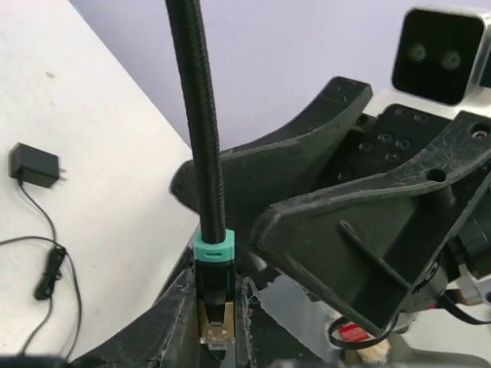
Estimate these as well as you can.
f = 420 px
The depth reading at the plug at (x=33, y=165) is 475 millimetres.
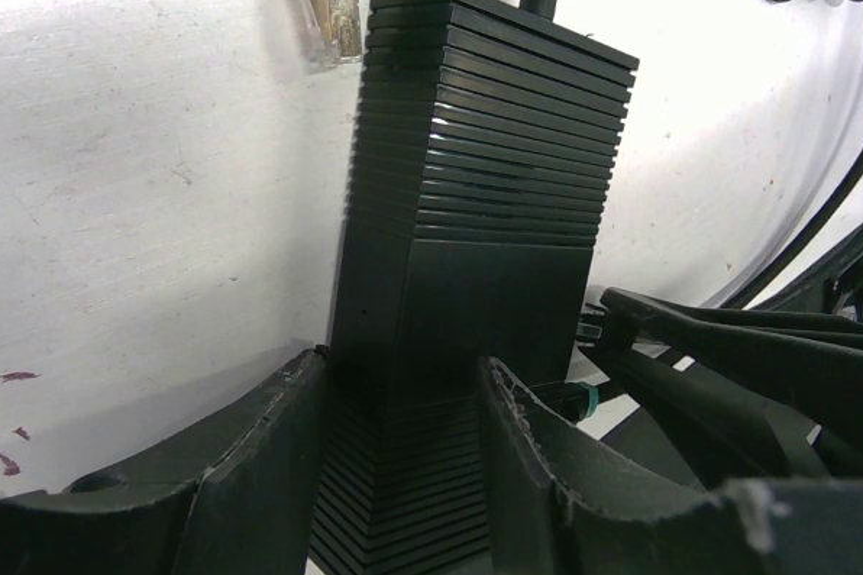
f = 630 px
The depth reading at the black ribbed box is 133 millimetres.
